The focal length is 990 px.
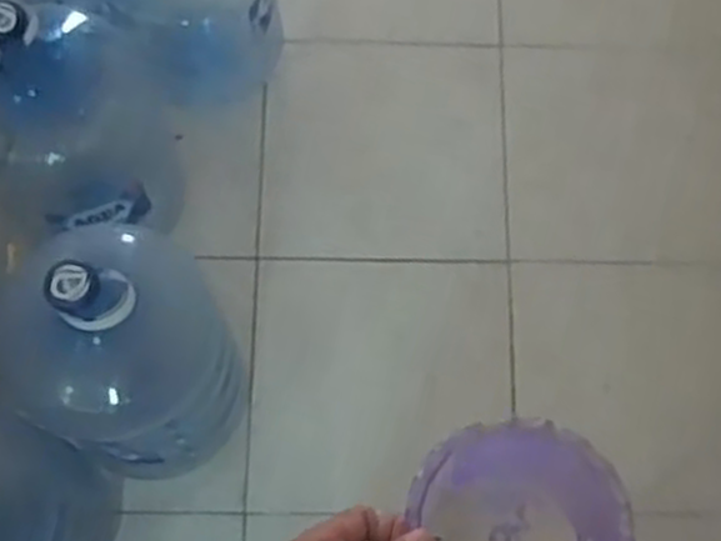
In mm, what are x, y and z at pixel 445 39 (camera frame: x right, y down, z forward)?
(148, -398, 1724)

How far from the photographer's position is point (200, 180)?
5.248 ft

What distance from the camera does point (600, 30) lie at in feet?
5.78

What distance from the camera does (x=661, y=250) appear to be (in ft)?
5.18

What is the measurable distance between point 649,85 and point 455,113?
1.143ft

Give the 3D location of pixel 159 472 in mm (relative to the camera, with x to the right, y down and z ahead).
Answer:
(-291, 295, 1431)

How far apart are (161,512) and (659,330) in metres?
0.80

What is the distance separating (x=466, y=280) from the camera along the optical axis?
5.094 feet

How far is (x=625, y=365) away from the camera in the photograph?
1484 mm

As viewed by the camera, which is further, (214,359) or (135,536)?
(135,536)

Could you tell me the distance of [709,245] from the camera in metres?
1.58

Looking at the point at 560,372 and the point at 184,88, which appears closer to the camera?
the point at 560,372

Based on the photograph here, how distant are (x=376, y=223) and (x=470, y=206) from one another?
0.16m

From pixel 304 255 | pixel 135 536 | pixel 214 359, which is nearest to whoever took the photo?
pixel 214 359

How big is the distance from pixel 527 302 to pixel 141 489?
0.65 m

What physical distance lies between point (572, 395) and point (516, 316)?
5.93 inches

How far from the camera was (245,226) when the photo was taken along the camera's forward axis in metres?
1.59

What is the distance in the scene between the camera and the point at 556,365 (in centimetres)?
149.9

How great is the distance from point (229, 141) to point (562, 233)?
567mm

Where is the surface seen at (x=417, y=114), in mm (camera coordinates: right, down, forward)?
(99, -264, 1689)

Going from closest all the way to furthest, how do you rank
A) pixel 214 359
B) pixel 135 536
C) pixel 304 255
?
1. pixel 214 359
2. pixel 135 536
3. pixel 304 255

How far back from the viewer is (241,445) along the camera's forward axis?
4.792 feet

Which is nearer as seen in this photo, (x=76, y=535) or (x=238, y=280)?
(x=76, y=535)
